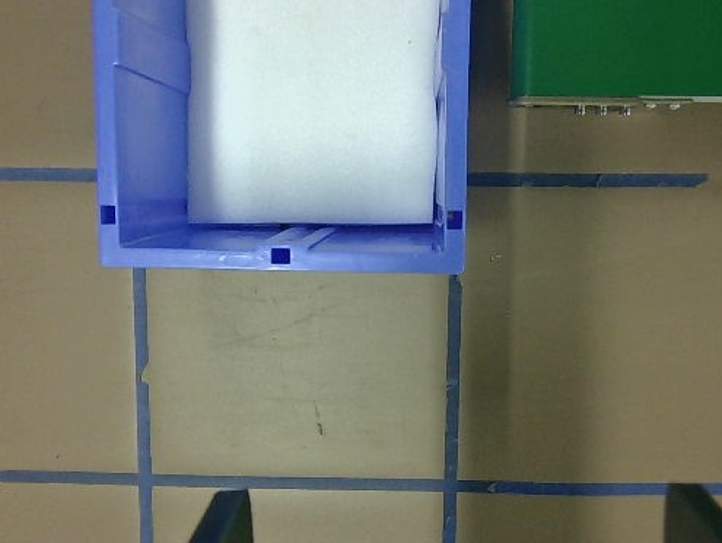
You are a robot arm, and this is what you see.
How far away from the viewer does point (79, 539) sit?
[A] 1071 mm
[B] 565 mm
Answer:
[B] 565 mm
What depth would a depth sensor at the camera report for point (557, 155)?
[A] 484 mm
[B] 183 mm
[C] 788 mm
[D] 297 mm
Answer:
[A] 484 mm
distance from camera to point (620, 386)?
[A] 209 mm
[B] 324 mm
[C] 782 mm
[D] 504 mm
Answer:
[D] 504 mm
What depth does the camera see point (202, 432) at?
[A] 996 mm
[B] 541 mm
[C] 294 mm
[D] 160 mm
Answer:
[B] 541 mm
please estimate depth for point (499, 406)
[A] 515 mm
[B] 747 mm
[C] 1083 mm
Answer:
[A] 515 mm
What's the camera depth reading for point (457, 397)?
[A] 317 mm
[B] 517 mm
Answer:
[B] 517 mm
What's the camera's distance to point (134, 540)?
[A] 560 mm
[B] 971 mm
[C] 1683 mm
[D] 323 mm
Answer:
[A] 560 mm
